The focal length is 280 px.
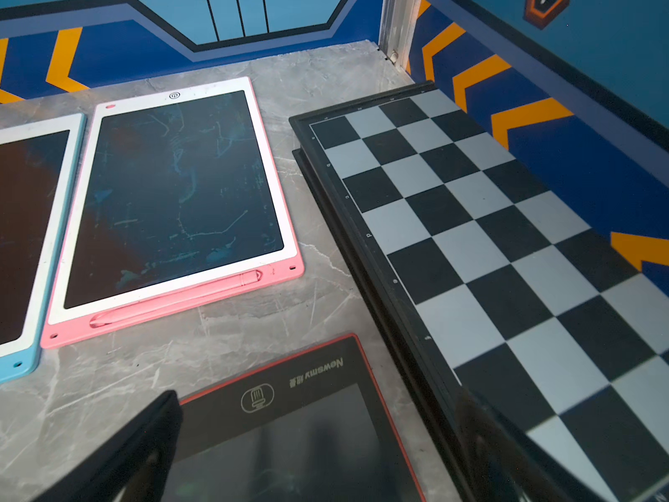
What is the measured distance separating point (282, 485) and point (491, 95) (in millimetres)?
394

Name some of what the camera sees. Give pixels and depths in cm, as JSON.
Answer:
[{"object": "chequered board", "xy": [512, 260], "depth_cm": 19.1}]

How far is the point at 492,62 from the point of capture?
0.316 metres

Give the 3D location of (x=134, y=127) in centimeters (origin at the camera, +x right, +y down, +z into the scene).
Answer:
(-23.0, -13.2, 30.7)

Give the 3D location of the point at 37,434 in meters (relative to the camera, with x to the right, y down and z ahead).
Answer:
(-0.181, 0.104, 0.163)

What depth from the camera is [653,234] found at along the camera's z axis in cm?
22.9

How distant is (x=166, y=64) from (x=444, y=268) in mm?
458

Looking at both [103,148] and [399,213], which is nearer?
[399,213]

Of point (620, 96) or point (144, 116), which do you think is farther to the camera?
point (144, 116)

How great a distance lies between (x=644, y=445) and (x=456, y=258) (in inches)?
4.51

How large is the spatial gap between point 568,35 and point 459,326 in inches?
9.92

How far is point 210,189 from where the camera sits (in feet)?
0.857

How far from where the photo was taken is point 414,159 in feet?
0.783

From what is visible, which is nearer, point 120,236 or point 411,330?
point 411,330

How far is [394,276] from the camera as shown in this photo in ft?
0.602

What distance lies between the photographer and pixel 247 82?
355mm

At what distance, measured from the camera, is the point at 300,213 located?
0.833 feet

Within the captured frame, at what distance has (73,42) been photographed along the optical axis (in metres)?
0.337
